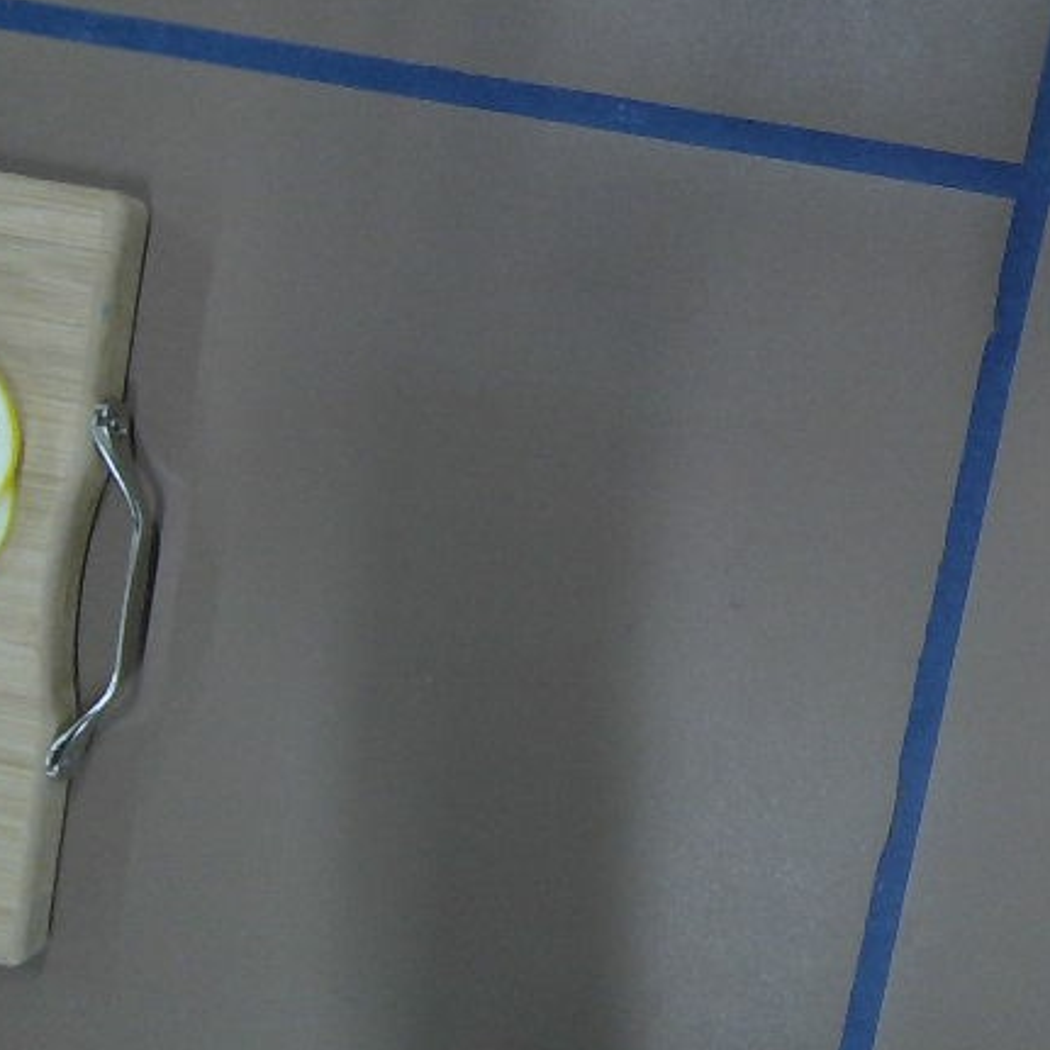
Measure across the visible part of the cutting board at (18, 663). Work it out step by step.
Actual size ≈ 24.2 cm
Opposite edges: (18, 179), (18, 961)
Size in the image = 961 - 179 = 782 px
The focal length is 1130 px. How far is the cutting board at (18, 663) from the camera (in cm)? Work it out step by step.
Depth = focal length · actual size / size in the image = 1130 · 24.2 / 782 = 35.0 cm
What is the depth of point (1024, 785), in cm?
34.5
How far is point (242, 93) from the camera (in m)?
0.342
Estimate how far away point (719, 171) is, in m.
0.337
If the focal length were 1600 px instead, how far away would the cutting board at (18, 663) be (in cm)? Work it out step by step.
Depth = focal length · actual size / size in the image = 1600 · 24.2 / 782 = 49.5 cm
